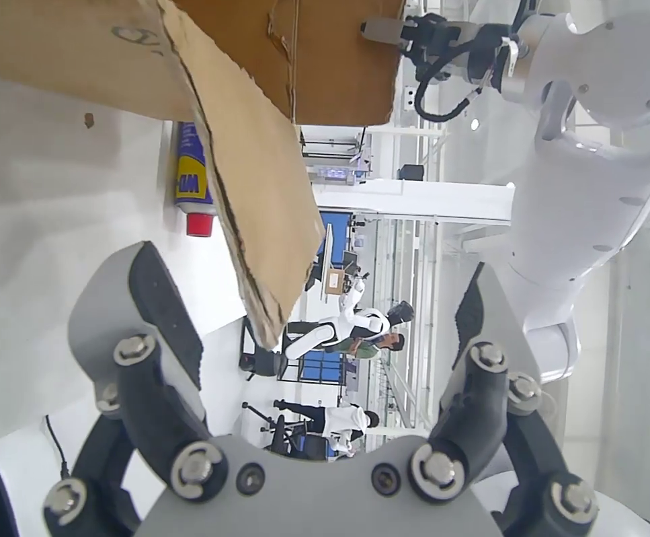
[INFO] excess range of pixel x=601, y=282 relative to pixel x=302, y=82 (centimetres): 436.2
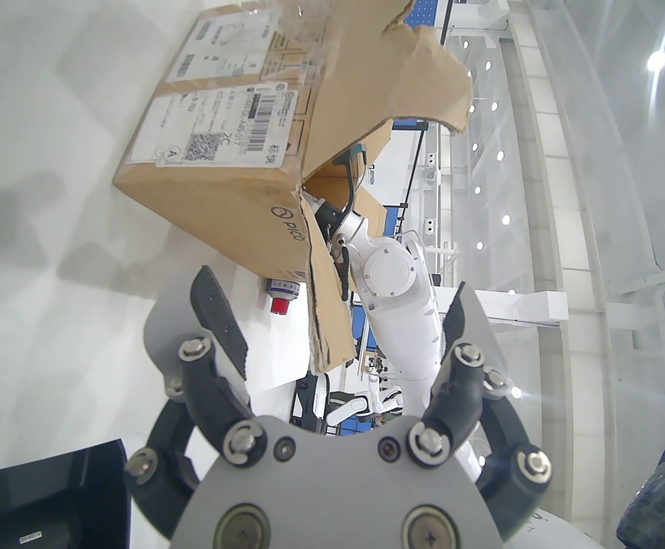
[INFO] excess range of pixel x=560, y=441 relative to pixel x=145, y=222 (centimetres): 392.0
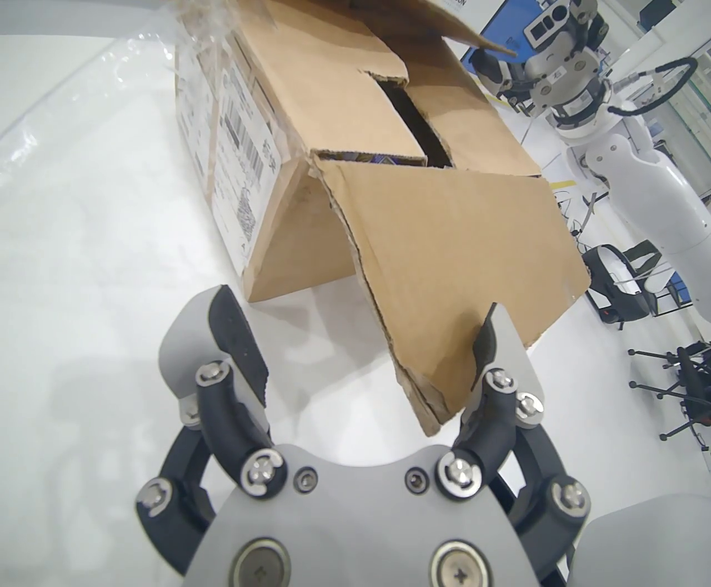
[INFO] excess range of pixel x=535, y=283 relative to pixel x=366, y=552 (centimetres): 13.3
